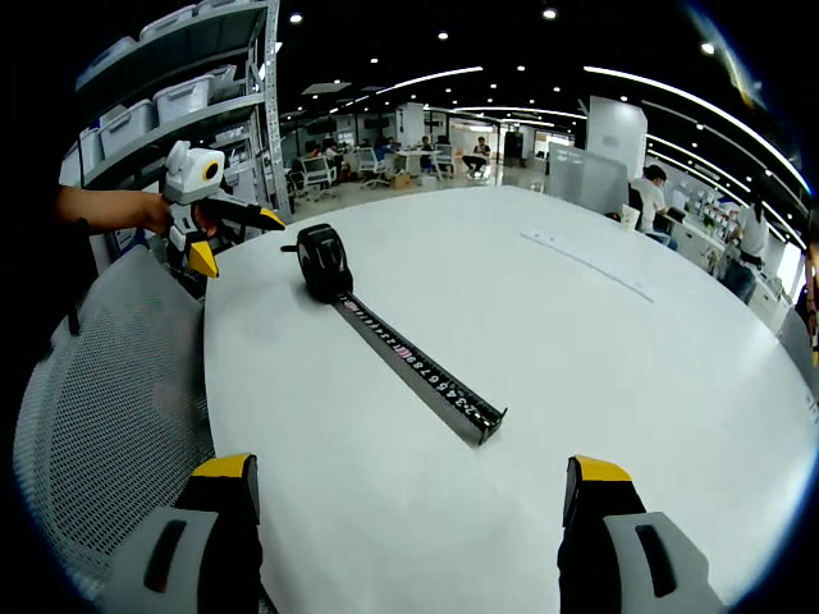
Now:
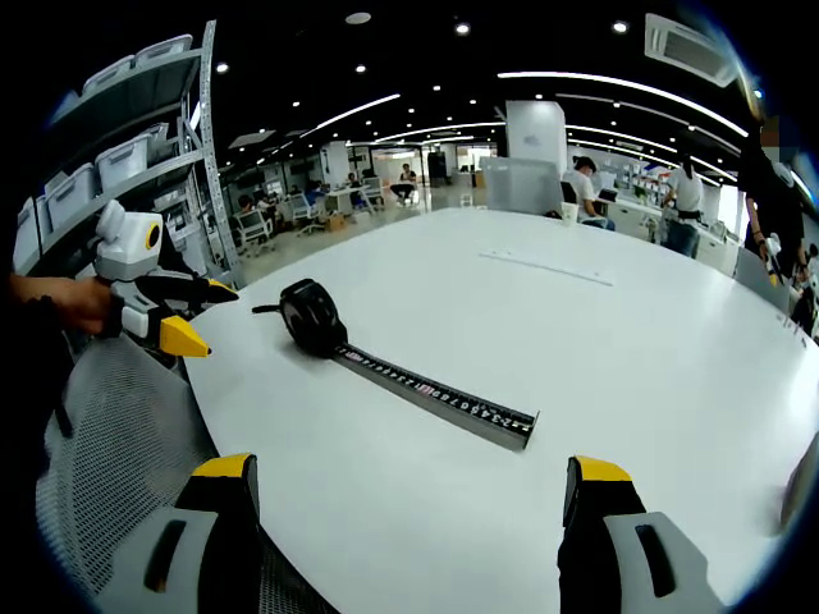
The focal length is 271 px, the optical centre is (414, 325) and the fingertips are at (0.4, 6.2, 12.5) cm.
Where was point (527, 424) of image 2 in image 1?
[491, 418]
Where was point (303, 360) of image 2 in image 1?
[307, 301]
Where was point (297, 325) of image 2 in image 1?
[306, 266]
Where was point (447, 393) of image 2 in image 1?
[422, 361]
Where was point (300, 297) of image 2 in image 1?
[311, 239]
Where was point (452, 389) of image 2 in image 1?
[428, 358]
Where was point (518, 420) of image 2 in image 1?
[483, 411]
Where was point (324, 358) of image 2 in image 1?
[325, 303]
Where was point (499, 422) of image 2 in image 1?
[462, 408]
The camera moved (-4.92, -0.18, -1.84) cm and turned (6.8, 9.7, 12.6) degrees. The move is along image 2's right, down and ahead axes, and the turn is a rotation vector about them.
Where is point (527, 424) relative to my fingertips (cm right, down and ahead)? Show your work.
Match in image 1: (491, 418)
Lens distortion: too large to triangulate
Estimated depth ≈ 19.3 cm
Right of the camera ≈ 9.1 cm
Down from the camera ≈ 7.9 cm
From the fingertips = (right, down, depth) - fingertips = (9.1, 7.9, 19.3) - (0.4, 6.2, 12.5) = (8.7, 1.7, 6.8) cm
Between the fingers? no
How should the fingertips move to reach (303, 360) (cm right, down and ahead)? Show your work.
Match in image 1: (307, 301)
Lens distortion: small
Corrected for the turn = (307, 301) rotated by (-6.8, -9.7, -12.6) degrees = (250, 364)
Shift in x = 250 - 303 = -53 px
Pixels from centre = 250 - 414 = -164 px
Depth = (focal length * move right - pixels from centre * move ahead) / shift = (271 * (-4.92) - (-164) * (-1.84)) / (-53) = (-1333.32 - 301.76) / (-53) = -1635.08 / (-53) = 30.9 cm
Right of the camera ≈ -13.3 cm
Down from the camera ≈ 4.3 cm
From the fingertips = (right, down, depth) - fingertips = (-13.3, 4.3, 30.9) - (0.4, 6.2, 12.5) = (-13.7, -1.9, 18.4) cm
Between the fingers? no
